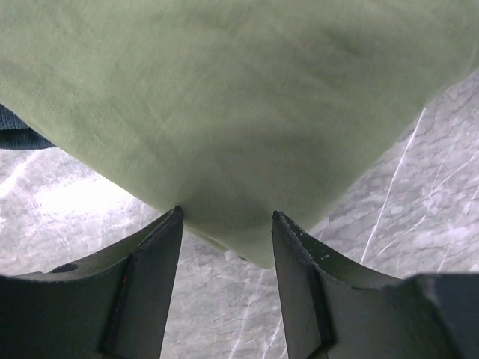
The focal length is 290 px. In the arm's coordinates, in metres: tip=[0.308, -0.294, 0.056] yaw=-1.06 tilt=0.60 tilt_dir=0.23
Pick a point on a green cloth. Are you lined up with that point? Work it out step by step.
Green cloth: pixel (233, 111)
Spot straight below the gripper: (222, 203)
Error right in the image ≈ 0.006 m
Error up in the image ≈ 0.051 m
Image right, in the arm's axes = (cos(yaw), sin(yaw)) = (cos(-1.06), sin(-1.06)) = (0.489, -0.872)
Image up, in the arm's axes = (-sin(yaw), cos(yaw)) = (0.872, 0.489)
Move = error right · image right + error up · image up = 0.006 · (0.489, -0.872) + 0.051 · (0.872, 0.489) = (0.047, 0.020) m
Target = tip + move = (0.308, -0.294) + (0.047, 0.020) = (0.355, -0.274) m
Distance to move = √(0.047² + 0.020²) = 0.051 m
Lined up (within 0.02 m)? 0.051 ≥ 0.02, so no
